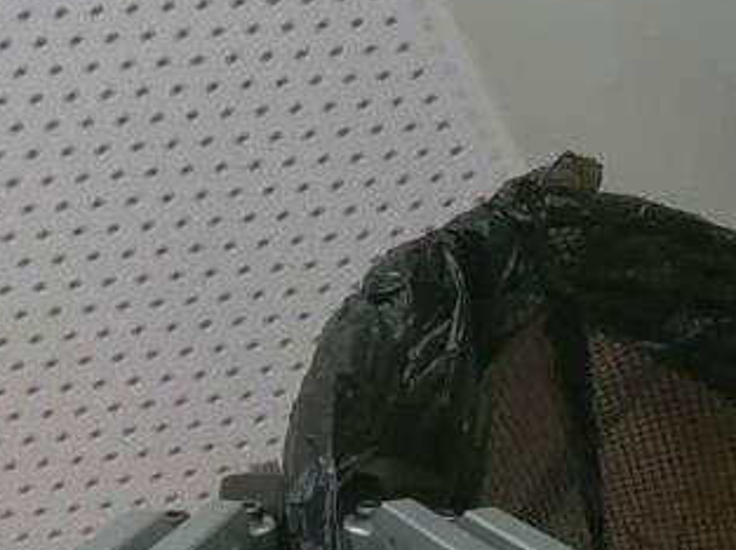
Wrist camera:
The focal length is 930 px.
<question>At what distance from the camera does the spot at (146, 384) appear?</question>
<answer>Maybe 0.510m.</answer>
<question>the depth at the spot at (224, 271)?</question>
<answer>Roughly 0.509m.</answer>
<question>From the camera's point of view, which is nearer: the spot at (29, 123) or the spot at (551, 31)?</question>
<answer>That's the spot at (29, 123).</answer>
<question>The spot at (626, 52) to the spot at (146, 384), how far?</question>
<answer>My estimate is 0.786m.</answer>
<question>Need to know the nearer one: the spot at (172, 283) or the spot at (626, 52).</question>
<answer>The spot at (172, 283) is the nearer one.</answer>
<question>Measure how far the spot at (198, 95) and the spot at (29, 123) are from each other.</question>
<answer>Best guess: 0.091m.</answer>
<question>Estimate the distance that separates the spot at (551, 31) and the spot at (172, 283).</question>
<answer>Around 0.708m.</answer>
